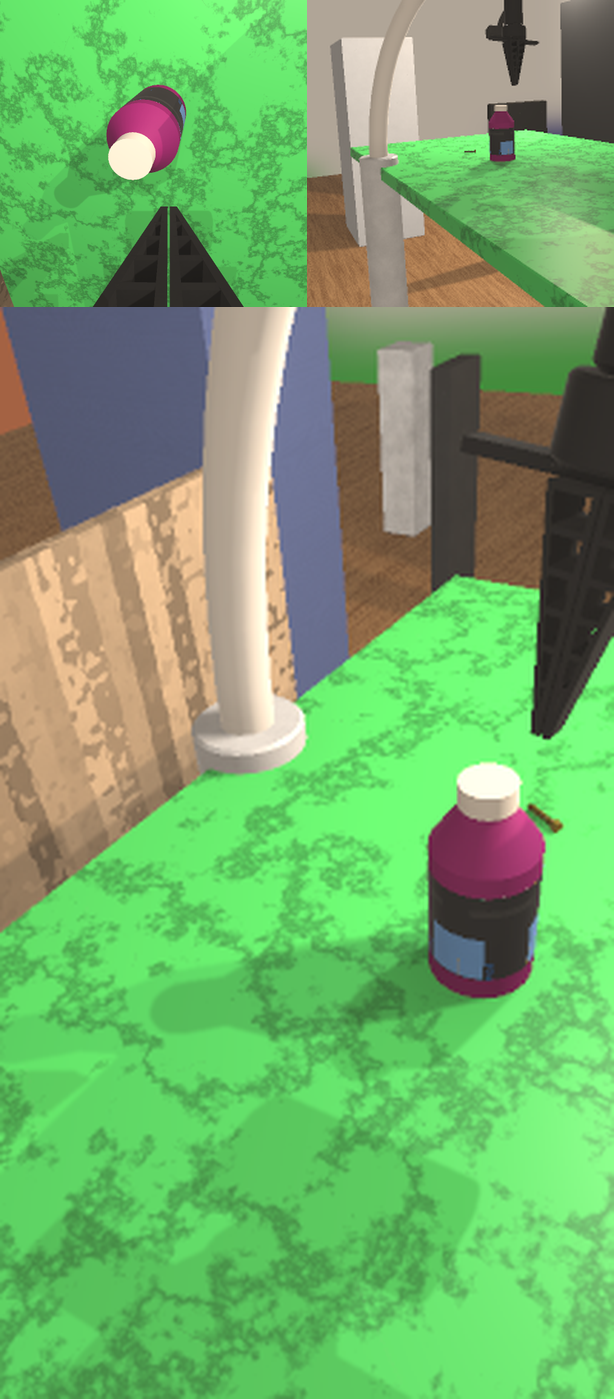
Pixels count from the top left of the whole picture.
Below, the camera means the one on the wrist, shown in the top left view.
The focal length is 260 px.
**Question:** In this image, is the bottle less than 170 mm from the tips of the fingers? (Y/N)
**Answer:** Y

